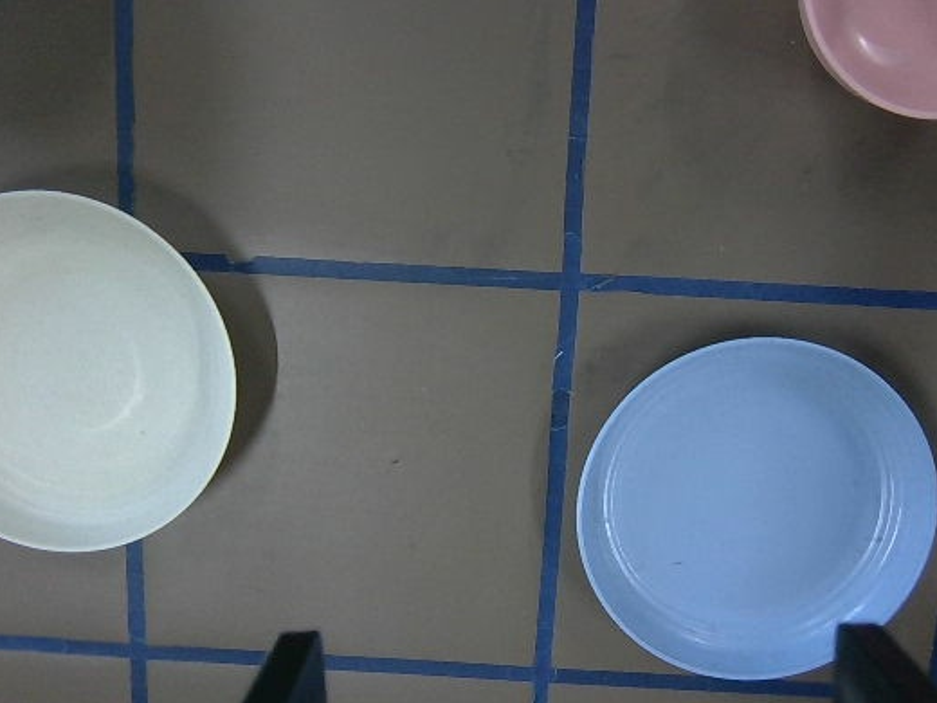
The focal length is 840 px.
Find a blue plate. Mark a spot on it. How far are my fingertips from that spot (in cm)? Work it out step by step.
Where the fingertips would meet: pixel (573, 646), depth ≈ 16.0 cm
Blue plate: pixel (757, 502), depth ≈ 48.7 cm
Ahead = object depth - fingertip depth = 48.7 - 16.0 = 32.7 cm
Right of the fingertips ≈ 13.1 cm
Down from the fingertips ≈ 3.4 cm
Straight-line distance = √(ahead² + right² + down²) = √(32.7² + 13.1² + 3.4²) = 35.4 cm
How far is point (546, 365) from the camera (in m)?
0.477
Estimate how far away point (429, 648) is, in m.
0.509
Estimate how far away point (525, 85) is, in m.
0.448
